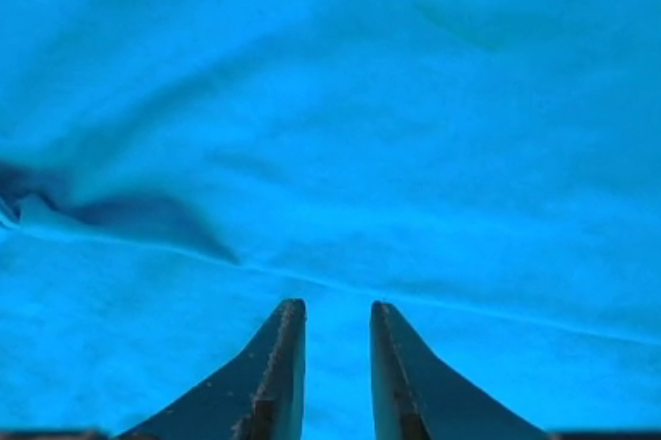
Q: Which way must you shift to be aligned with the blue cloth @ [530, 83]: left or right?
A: right
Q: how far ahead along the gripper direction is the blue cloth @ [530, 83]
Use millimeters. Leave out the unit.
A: 83
